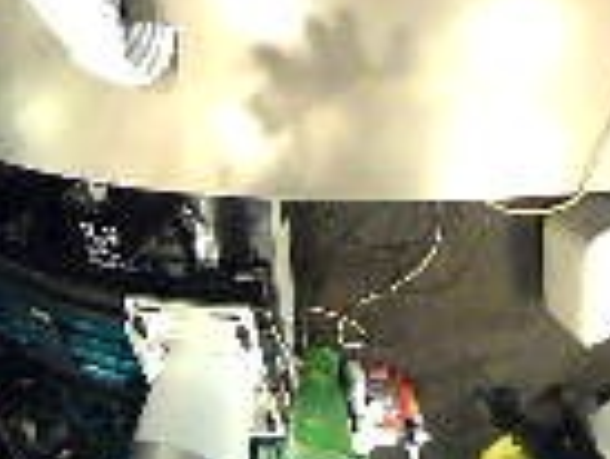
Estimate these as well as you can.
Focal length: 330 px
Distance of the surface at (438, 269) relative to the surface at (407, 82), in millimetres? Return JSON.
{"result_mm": 1050}

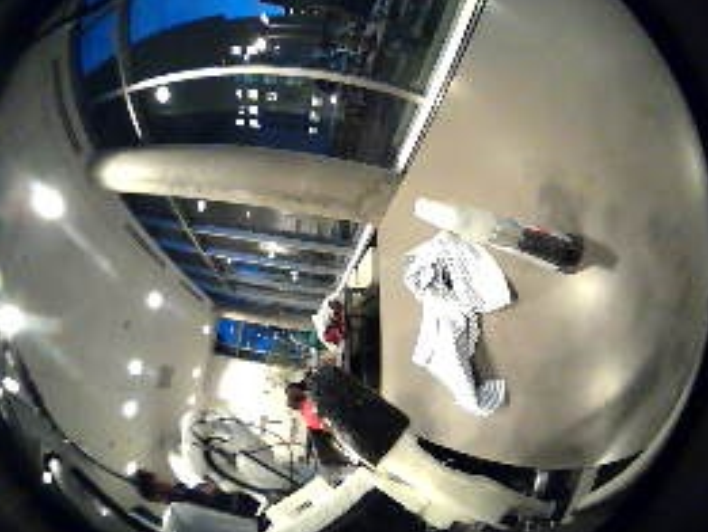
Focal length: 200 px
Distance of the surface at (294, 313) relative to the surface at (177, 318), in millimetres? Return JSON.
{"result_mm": 3291}

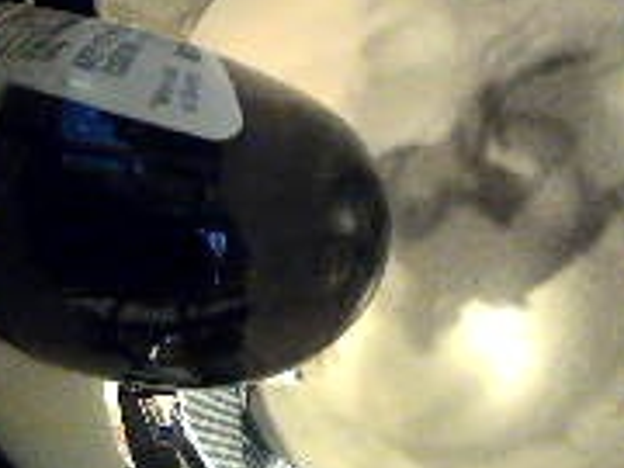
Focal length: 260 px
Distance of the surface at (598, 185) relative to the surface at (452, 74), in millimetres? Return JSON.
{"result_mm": 79}

